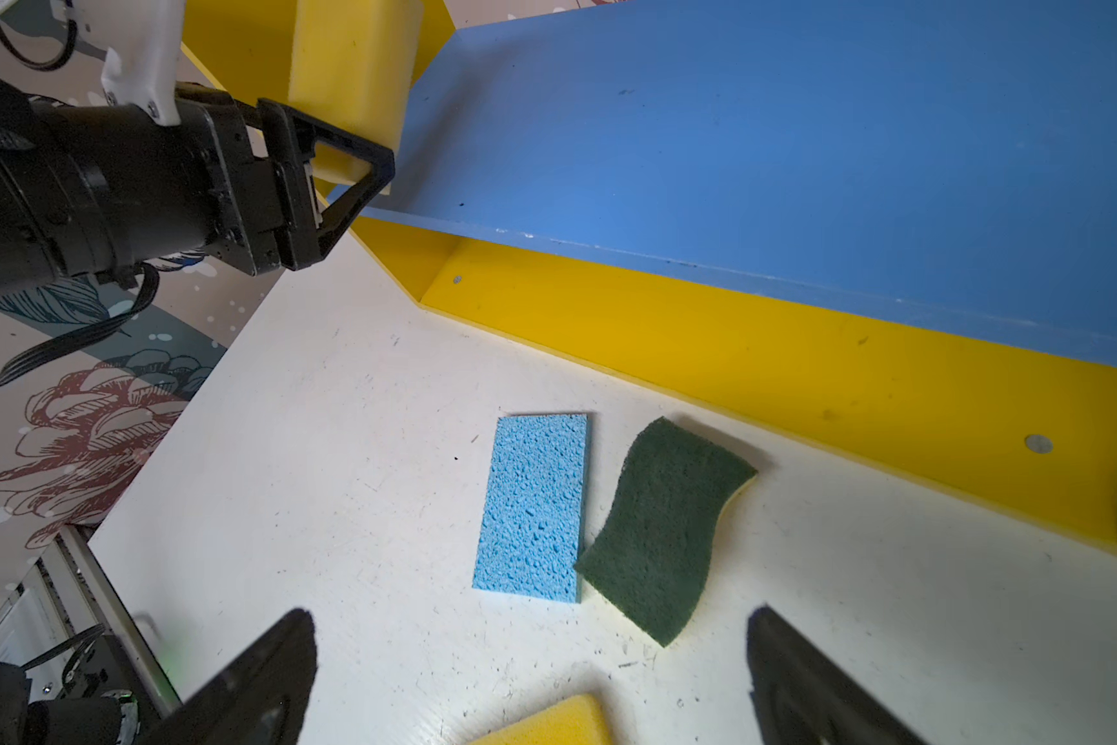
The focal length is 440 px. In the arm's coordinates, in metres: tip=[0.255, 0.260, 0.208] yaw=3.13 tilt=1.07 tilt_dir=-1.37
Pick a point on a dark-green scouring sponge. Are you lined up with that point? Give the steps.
Dark-green scouring sponge: pixel (646, 558)
Going straight down, the gripper lands at: (654, 661)
Error right in the image ≈ 0.005 m
Error up in the image ≈ 0.048 m
Image right, in the arm's axes = (cos(yaw), sin(yaw)) = (cos(3.13), sin(3.13)) = (-1.000, 0.012)
Image up, in the arm's axes = (-sin(yaw), cos(yaw)) = (-0.012, -1.000)
Move = error right × image right + error up × image up = 0.005 × (-1.000, 0.012) + 0.048 × (-0.012, -1.000) = (-0.006, -0.048) m
Goal = tip + move = (0.255, 0.260) + (-0.006, -0.048) = (0.249, 0.212) m
Distance to move = √((-0.006)² + (-0.048)²) = 0.048 m
Lined up (within 0.02 m)? 0.048 ≥ 0.02, so no
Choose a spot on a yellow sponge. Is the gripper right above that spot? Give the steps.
Yellow sponge: pixel (561, 740)
Going straight down, the gripper lands at: (654, 661)
Error right in the image ≈ -0.051 m
Error up in the image ≈ -0.035 m
Image right, in the arm's axes = (cos(yaw), sin(yaw)) = (cos(3.13), sin(3.13)) = (-1.000, 0.012)
Image up, in the arm's axes = (-sin(yaw), cos(yaw)) = (-0.012, -1.000)
Move = error right × image right + error up × image up = -0.051 × (-1.000, 0.012) + (-0.035) × (-0.012, -1.000) = (0.051, 0.034) m
Goal = tip + move = (0.255, 0.260) + (0.051, 0.034) = (0.306, 0.294) m
Distance to move = √(0.051² + 0.034²) = 0.061 m
Lined up (within 0.02 m)? 0.061 ≥ 0.02, so no
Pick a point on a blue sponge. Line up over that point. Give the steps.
Blue sponge: pixel (535, 490)
Going straight down, the gripper lands at: (654, 661)
Error right in the image ≈ -0.068 m
Error up in the image ≈ 0.098 m
Image right, in the arm's axes = (cos(yaw), sin(yaw)) = (cos(3.13), sin(3.13)) = (-1.000, 0.012)
Image up, in the arm's axes = (-sin(yaw), cos(yaw)) = (-0.012, -1.000)
Move = error right × image right + error up × image up = -0.068 × (-1.000, 0.012) + 0.098 × (-0.012, -1.000) = (0.067, -0.099) m
Goal = tip + move = (0.255, 0.260) + (0.067, -0.099) = (0.322, 0.161) m
Distance to move = √(0.067² + (-0.099)²) = 0.120 m
Lined up before moving (within 0.02 m)? 0.120 ≥ 0.02, so no
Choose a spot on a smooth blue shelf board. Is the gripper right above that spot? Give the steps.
Smooth blue shelf board: pixel (888, 159)
Going straight down, the gripper lands at: (654, 661)
Error right in the image ≈ 0.135 m
Error up in the image ≈ 0.159 m
Image right, in the arm's axes = (cos(yaw), sin(yaw)) = (cos(3.13), sin(3.13)) = (-1.000, 0.012)
Image up, in the arm's axes = (-sin(yaw), cos(yaw)) = (-0.012, -1.000)
Move = error right × image right + error up × image up = 0.135 × (-1.000, 0.012) + 0.159 × (-0.012, -1.000) = (-0.137, -0.157) m
Goal = tip + move = (0.255, 0.260) + (-0.137, -0.157) = (0.118, 0.103) m
Distance to move = √((-0.137)² + (-0.157)²) = 0.208 m
Lined up (within 0.02 m)? 0.208 ≥ 0.02, so no
